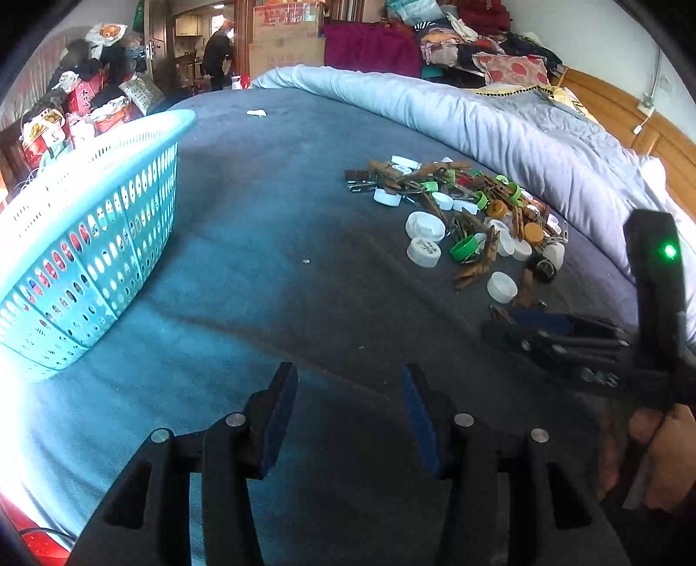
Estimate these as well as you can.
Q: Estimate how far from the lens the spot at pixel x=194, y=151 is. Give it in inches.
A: approximately 14.3 in
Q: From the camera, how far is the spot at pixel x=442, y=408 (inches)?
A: approximately 3.2 in
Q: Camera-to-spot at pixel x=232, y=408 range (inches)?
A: approximately 5.0 in
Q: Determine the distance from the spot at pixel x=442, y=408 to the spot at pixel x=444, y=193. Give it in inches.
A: approximately 12.0 in
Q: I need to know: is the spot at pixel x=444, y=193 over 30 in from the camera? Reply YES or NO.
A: NO
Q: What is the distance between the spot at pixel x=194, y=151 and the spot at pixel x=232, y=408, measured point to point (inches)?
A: approximately 17.8 in
